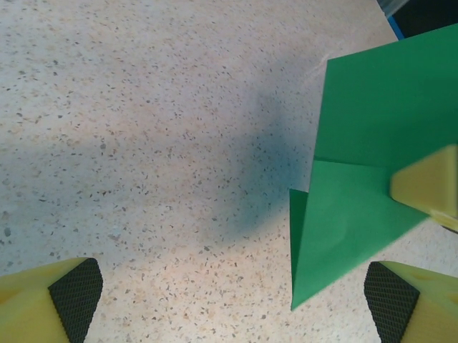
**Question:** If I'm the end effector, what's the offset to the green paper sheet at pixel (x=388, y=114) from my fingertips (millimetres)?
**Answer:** 108 mm to the right, 20 mm up and 125 mm forward, gripper frame.

